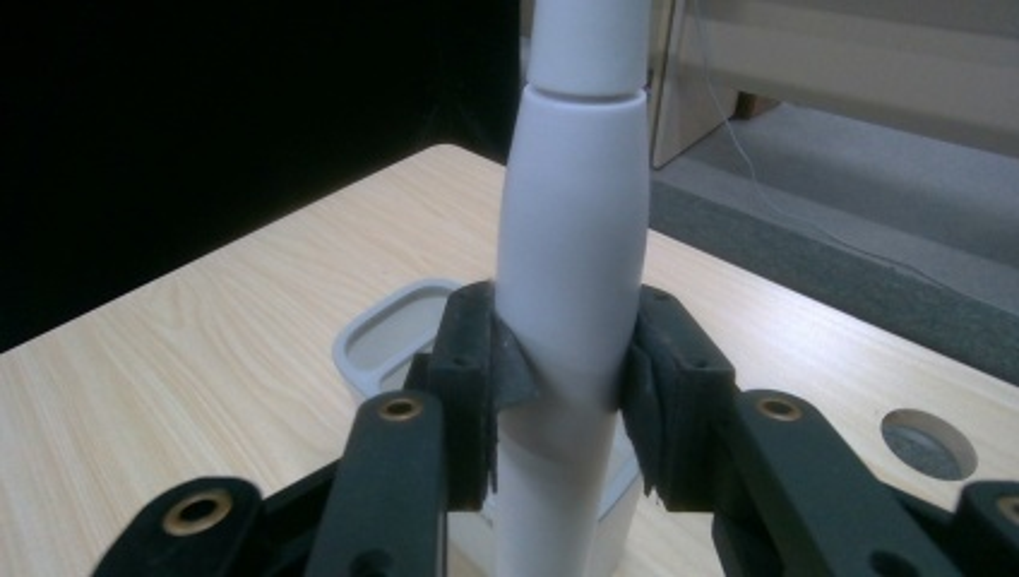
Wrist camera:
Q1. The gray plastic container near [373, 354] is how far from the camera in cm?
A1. 25.8

